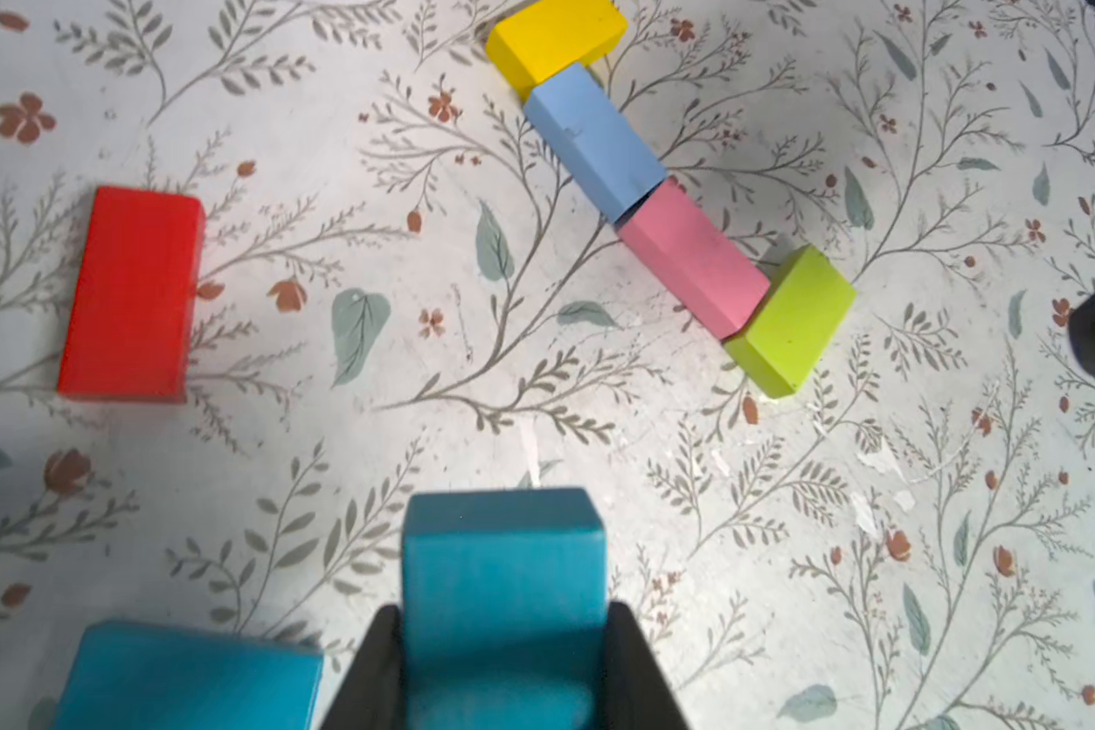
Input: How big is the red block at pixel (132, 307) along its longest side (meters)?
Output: Roughly 0.061 meters.
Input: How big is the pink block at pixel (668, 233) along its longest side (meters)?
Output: Roughly 0.061 meters.
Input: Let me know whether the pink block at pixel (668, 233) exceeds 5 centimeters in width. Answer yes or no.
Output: No.
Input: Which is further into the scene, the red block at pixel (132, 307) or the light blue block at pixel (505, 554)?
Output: The red block.
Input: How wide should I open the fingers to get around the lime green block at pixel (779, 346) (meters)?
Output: Roughly 0.032 meters.
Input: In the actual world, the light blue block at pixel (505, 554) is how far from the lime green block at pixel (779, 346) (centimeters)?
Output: Roughly 19.1 centimeters.
